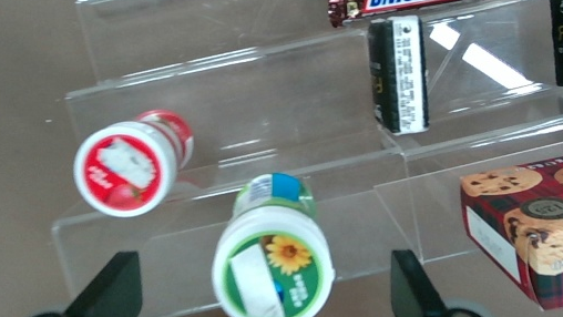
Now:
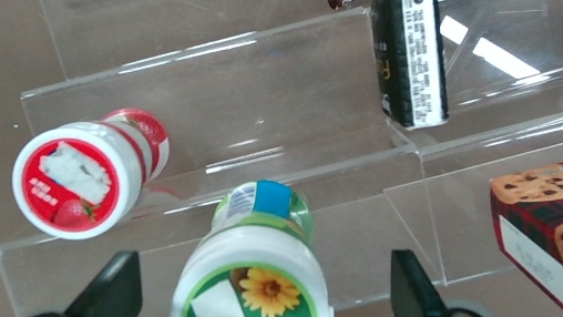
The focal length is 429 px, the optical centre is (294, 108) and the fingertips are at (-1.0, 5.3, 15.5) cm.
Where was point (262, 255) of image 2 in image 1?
[283, 226]
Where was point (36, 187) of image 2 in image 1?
[93, 174]
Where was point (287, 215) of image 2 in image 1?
[297, 200]
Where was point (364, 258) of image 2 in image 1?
[356, 240]
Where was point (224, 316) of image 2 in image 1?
[254, 271]
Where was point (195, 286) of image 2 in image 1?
[233, 248]
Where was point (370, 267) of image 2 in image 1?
[361, 247]
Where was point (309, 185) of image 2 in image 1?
[312, 178]
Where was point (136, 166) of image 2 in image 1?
[173, 159]
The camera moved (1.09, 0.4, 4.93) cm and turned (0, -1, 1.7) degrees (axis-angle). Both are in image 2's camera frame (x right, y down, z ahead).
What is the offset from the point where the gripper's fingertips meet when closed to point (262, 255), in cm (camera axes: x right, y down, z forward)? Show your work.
Same point in image 1: (283, 226)
Lens distortion: small
With the camera's turn undone = (283, 226) rotated by (0, 1, -1.7) degrees = (294, 226)
Shift in x = 294 - 262 = 32 px
Pixels from centre = 294 - 294 = 0 px
Depth = (focal length * move right - pixels from centre * move ahead) / shift = (429 * 1.09 - 0 * 4.93) / 32 = (467.61 - 0) / 32 = 467.61 / 32 = 14.6 cm
Right of the camera = (x - centre x) * depth / focal length = (262 - 294) * 14.6 / 429 = -1.1 cm
Down from the camera = (y - centre y) * depth / focal length = (255 - 108) * 14.6 / 429 = 5.0 cm
Offset = (right, down, depth) - fingertips = (-1.1, 5.0, 14.6) - (-1.0, 5.3, 15.5) = (-0.1, -0.3, -0.9) cm
Between the fingers? yes
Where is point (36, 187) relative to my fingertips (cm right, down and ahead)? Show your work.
Same point in image 1: (93, 174)
Lens distortion: small
With the camera's turn undone = (93, 174) rotated by (0, 1, -1.7) degrees = (104, 179)
Shift in x = 104 - 36 = 68 px
Pixels from centre = 104 - 294 = -190 px
Depth = (focal length * move right - pixels from centre * move ahead) / shift = (429 * 1.09 - (-190) * 4.93) / 68 = (467.61 - (-936.7)) / 68 = 1404.31 / 68 = 20.7 cm
Right of the camera ~ -12.7 cm
Down from the camera ~ 3.9 cm
Offset = (right, down, depth) - fingertips = (-12.7, 3.9, 20.7) - (-1.0, 5.3, 15.5) = (-11.7, -1.4, 5.2) cm
Between the fingers? no
